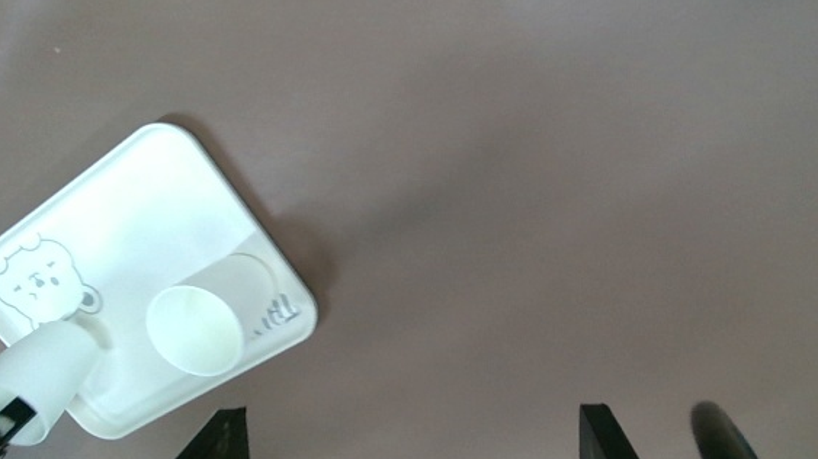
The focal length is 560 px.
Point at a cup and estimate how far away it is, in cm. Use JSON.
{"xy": [45, 368], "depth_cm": 46.8}
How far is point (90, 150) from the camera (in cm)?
47.1
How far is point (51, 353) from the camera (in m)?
0.48
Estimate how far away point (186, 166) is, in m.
0.46
